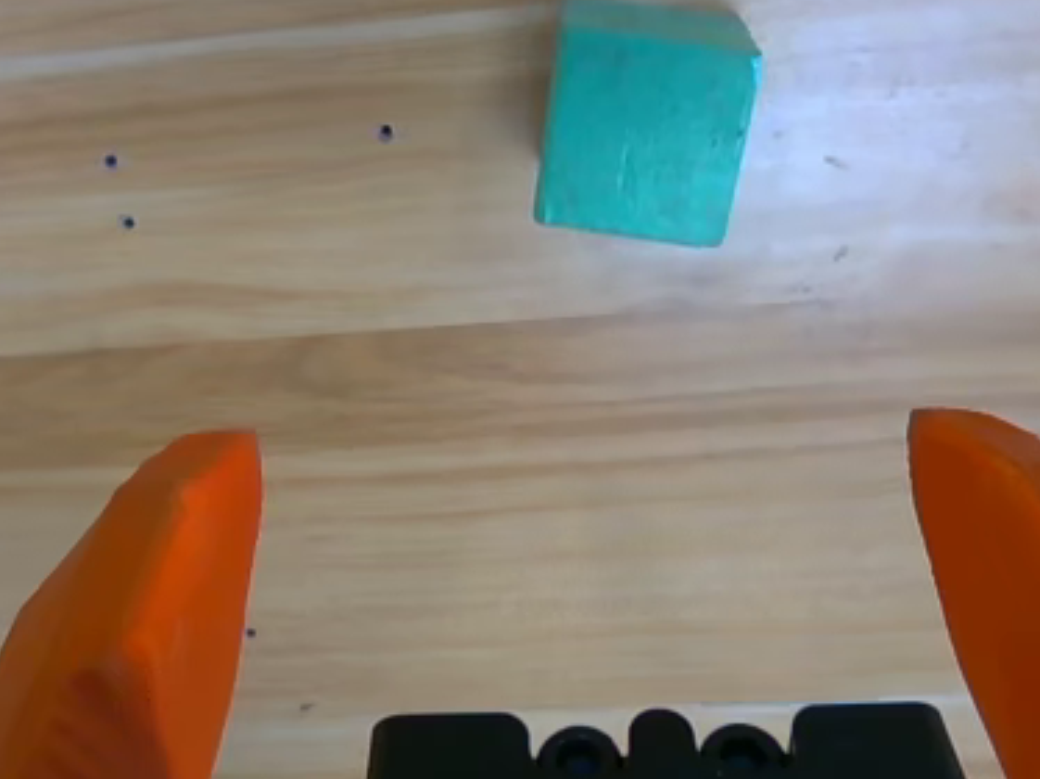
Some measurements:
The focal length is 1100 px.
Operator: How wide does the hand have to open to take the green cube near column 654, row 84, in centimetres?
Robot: About 3.9 centimetres.
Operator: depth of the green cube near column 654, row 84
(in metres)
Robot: About 0.213 metres.
